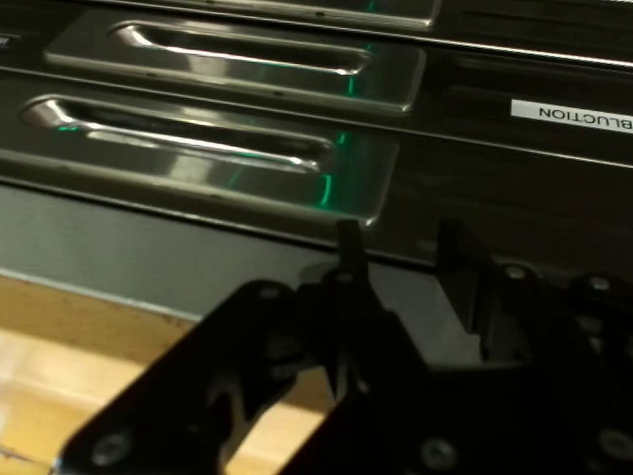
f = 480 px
Depth reading at the white label at pixel x=615, y=123? Use centimeters. Roughly is fine.

Around 21cm.

distance from camera to the surface at x=420, y=136? Use centimeters. Roughly is fine.

Around 21cm.

i need the depth for the drawer at pixel x=425, y=194
Use centimeters. Roughly is fine.

Around 19cm.

How far from the camera would you say the surface at x=273, y=258 is? Use centimeters. Roughly is fine.

Around 18cm.

Could you estimate how far the surface at x=219, y=120 is from the camera? Use centimeters. Roughly is fine.

Around 22cm.

Please determine whether the surface at x=136, y=30 is closer to the camera than the surface at x=10, y=171. (Y/N)

N.

Give the depth of the surface at x=266, y=265 relative to the camera. Use centimeters. Roughly is fine.

Around 18cm.

